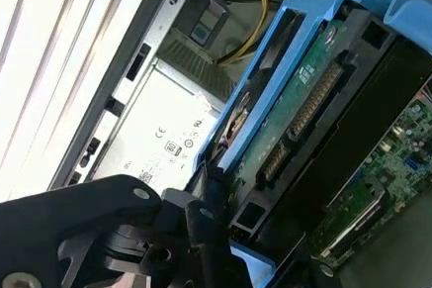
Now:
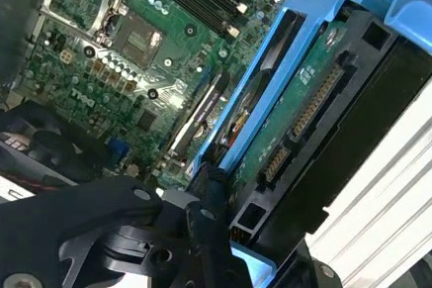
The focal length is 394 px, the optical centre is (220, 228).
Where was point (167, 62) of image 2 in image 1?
hidden
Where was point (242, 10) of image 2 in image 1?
[399, 132]
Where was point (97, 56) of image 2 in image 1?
hidden
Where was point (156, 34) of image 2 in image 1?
hidden
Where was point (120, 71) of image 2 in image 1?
hidden
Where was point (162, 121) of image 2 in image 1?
hidden
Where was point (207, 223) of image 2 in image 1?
on the gripper
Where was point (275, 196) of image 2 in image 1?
moved
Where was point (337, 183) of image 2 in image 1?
on the gripper
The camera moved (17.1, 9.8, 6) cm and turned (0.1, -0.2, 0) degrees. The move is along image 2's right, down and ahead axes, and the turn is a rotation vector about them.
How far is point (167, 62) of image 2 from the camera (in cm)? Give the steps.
In image 1: hidden, so can't triangulate
Estimated depth ≈ 39.8 cm
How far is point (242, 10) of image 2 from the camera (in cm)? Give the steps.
In image 1: (399, 132)
Lens distortion: small
Corrected for the turn = (399, 132) rotated by (-0.1, 0.2, 0) degrees = (401, 133)
Disparity in x = 401 − 242 = 159 px
Pixels from centre = 401 − 220 = 181 px
Depth = (focal length × move right − pixels from centre × move ahead) / disparity = (394 × 17.1 − 181 × 6) / 159 = (6737.4 − 1086) / 159 = 5651.4 / 159 = 35.5 cm
